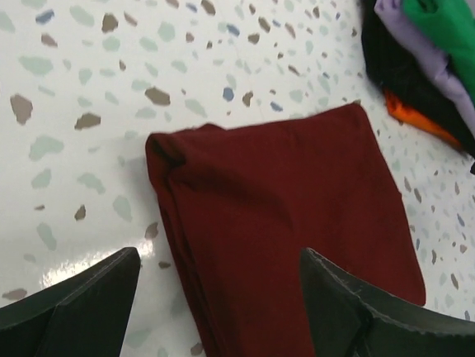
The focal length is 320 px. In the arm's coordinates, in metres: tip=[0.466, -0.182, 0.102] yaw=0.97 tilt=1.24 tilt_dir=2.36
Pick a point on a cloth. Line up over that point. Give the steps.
Cloth: at (249, 196)
Going straight down, the gripper lands at: (160, 275)
Error right in the image ≈ 0.053 m
Error up in the image ≈ 0.058 m
Image right, in the arm's axes = (cos(yaw), sin(yaw)) = (cos(0.97), sin(0.97)) = (0.565, 0.825)
Image up, in the arm's axes = (-sin(yaw), cos(yaw)) = (-0.825, 0.565)
Move = error right × image right + error up × image up = 0.053 × (0.565, 0.825) + 0.058 × (-0.825, 0.565) = (-0.018, 0.076) m
New position = tip + move = (0.466, -0.182) + (-0.018, 0.076) = (0.448, -0.106) m
Distance to move = √((-0.018)² + 0.076²) = 0.078 m
Lined up to begin with (within 0.02 m)? 0.078 ≥ 0.02, so no
